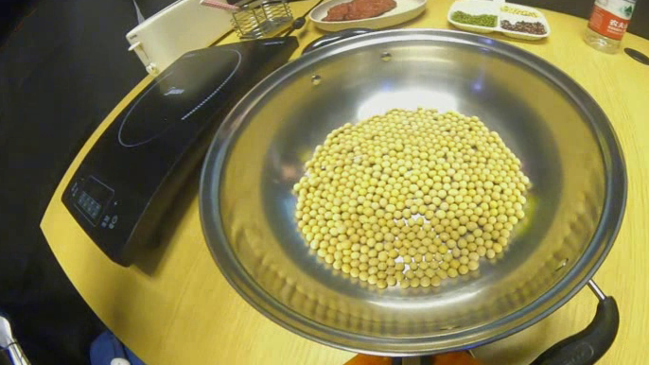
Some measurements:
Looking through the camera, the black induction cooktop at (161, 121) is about 12.9 in away.
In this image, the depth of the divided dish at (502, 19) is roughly 13.9 in.
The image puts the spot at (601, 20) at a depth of 9.4 in.
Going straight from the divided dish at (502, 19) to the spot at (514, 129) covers 13.2 in.
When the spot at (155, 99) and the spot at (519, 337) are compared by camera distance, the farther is the spot at (155, 99).
